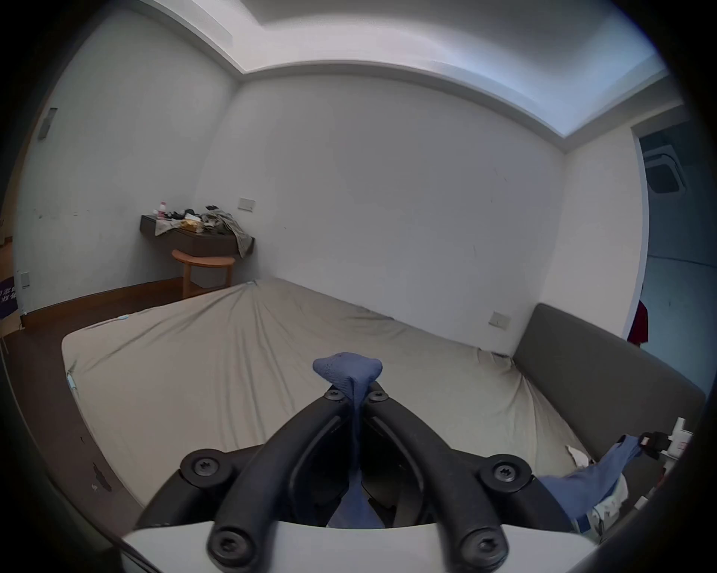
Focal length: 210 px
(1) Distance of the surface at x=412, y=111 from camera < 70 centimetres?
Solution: No.
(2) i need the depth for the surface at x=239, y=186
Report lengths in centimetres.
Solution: Approximately 154.0 centimetres.
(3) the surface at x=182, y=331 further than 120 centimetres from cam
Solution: No.
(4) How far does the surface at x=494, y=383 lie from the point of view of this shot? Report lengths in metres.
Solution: Approximately 0.917 metres.
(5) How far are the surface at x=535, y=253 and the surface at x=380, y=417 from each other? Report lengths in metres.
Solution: Approximately 1.768 metres.
